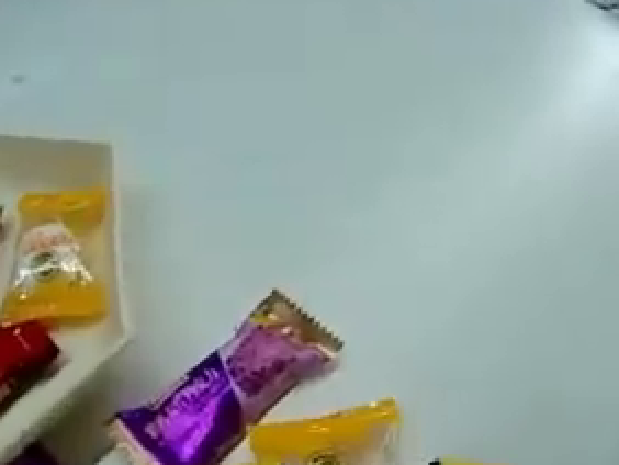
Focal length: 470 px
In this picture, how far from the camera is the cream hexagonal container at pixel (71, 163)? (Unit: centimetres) It's about 21.5 centimetres away.
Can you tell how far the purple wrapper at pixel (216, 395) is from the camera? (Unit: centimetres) About 14.6 centimetres from the camera.
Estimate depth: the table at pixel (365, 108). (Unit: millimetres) Approximately 301 millimetres.
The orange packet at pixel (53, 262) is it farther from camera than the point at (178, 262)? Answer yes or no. No
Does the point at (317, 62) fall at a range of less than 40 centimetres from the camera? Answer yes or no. Yes
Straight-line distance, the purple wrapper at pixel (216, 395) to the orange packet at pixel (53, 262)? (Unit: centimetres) It's about 9.1 centimetres.
